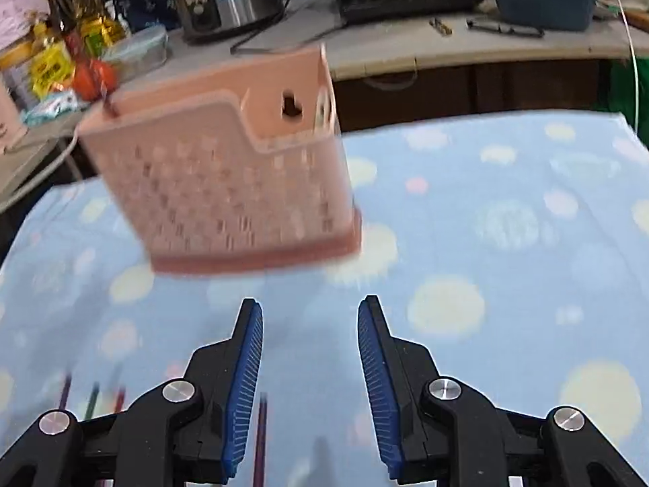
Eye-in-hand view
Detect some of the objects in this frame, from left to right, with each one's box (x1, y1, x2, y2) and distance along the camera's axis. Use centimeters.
1. cooking oil bottle: [30, 20, 75, 100]; 76.1 cm
2. pink plastic basket: [80, 47, 361, 274]; 26.4 cm

